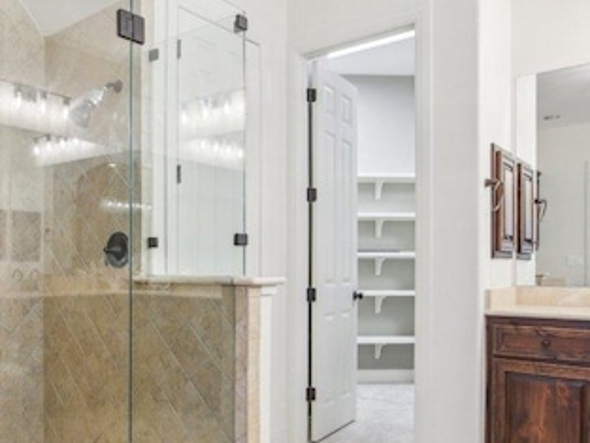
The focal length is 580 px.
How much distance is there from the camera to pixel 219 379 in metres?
2.30

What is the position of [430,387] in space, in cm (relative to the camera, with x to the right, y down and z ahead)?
(70, 90, 322)

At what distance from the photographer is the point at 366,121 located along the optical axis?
6141 millimetres

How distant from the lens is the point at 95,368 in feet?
7.60

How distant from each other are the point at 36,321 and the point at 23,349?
14 centimetres

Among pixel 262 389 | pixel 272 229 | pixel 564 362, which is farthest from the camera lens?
pixel 272 229

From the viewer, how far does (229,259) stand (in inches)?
119

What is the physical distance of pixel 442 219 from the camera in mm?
3279

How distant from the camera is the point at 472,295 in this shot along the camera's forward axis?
3.17 meters

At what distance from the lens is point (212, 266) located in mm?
2929

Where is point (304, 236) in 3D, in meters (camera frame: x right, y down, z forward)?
(0.04, 0.10, 3.74)

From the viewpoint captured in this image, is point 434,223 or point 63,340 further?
point 434,223

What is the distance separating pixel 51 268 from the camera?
2.47 m

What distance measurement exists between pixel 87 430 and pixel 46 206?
3.37 feet

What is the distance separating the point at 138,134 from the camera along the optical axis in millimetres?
2619

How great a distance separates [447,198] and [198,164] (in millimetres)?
1320

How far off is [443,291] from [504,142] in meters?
0.92

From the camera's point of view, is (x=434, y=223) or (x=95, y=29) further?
(x=434, y=223)

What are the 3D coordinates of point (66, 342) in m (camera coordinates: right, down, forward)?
(-1.02, 0.54, 2.41)

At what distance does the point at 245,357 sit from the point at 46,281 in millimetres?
985

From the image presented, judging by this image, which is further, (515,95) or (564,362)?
(515,95)

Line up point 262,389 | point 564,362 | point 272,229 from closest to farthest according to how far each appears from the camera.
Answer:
point 262,389
point 564,362
point 272,229

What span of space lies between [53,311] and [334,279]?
2.05 meters
